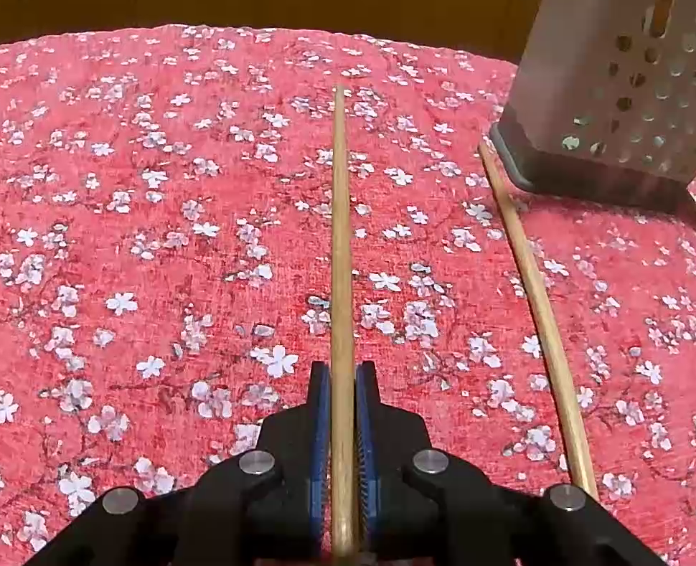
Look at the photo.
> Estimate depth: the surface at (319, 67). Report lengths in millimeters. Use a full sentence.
From the viewpoint of this photo, the surface at (319, 67) is 252 mm away.
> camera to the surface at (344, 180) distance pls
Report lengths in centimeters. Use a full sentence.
In camera coordinates, the surface at (344, 180) has a depth of 18.4 cm.
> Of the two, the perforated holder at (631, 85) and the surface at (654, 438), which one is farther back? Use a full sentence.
Of the two, the perforated holder at (631, 85) and the surface at (654, 438), the farther is the perforated holder at (631, 85).
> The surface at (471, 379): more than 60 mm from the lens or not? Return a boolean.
true
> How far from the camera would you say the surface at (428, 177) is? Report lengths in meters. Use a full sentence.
The camera is separated from the surface at (428, 177) by 0.200 m.
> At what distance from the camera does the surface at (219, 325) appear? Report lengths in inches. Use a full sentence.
The camera sees the surface at (219, 325) at a depth of 5.4 in.
